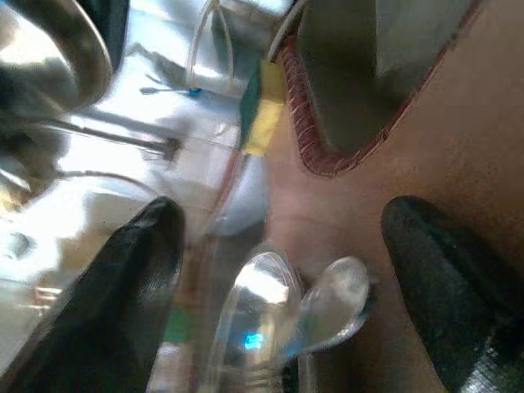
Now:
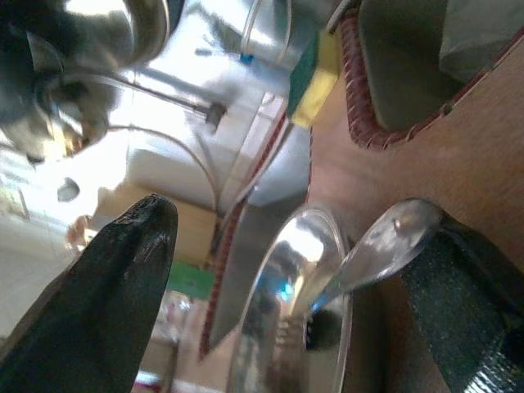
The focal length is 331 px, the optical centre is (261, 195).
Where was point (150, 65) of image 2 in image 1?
[98, 109]
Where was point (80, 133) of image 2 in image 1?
[26, 187]
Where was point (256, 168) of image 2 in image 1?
[222, 198]
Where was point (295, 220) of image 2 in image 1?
[251, 263]
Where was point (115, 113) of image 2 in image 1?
[65, 160]
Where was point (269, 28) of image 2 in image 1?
[212, 61]
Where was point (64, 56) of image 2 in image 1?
[1, 109]
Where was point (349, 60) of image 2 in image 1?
[292, 87]
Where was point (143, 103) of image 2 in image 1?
[95, 147]
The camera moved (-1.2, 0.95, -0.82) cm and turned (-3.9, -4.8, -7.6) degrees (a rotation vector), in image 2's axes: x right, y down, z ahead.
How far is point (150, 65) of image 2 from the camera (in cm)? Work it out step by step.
Same point in image 1: (98, 109)
Lens distortion: small
Corrected for the turn = (98, 109) rotated by (3.9, 4.8, 7.6) degrees = (142, 69)
Shift in x = 142 - 150 = -8 px, too small to triangulate
Depth by eye: about 58.0 cm
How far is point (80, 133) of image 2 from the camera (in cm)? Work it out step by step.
Same point in image 1: (26, 187)
Lens distortion: small
Corrected for the turn = (26, 187) rotated by (3.9, 4.8, 7.6) degrees = (68, 138)
Shift in x = 68 - 80 = -12 px
Pixels from centre = 68 - 261 = -193 px
Depth = (focal length * move right - pixels from centre * move ahead) / shift = (331 * (-1.2) - (-193) * (-0.82)) / (-12) = (-397.2 - 158.26) / (-12) = -555.46 / (-12) = 46.3 cm
